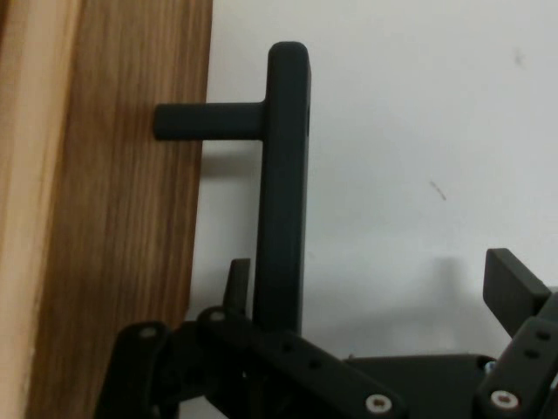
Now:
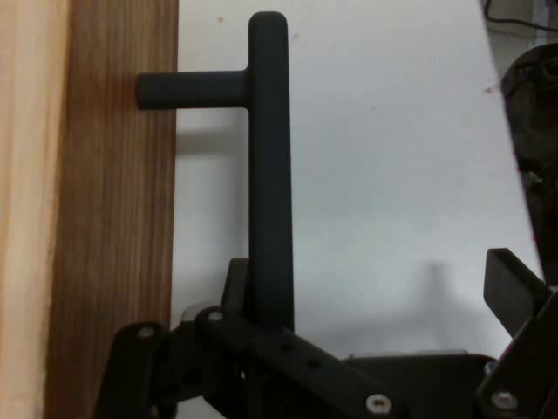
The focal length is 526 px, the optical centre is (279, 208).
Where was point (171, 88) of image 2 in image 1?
moved
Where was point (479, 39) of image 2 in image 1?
out of view
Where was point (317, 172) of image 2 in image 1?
out of view
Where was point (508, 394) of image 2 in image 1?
on the gripper
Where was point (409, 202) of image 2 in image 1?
out of view
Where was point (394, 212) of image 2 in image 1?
out of view
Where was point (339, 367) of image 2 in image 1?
on the gripper
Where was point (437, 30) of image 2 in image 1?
out of view
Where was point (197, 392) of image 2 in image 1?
on the gripper
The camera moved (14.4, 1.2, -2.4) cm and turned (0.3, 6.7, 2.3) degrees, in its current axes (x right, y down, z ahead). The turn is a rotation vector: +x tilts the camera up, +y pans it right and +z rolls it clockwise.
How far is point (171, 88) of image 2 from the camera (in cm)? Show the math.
In image 1: it moved, so can't triangulate
Estimated depth ≈ 17.8 cm
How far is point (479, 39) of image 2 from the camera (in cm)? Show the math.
In image 1: out of view, so can't triangulate
Estimated depth ≈ 24.3 cm
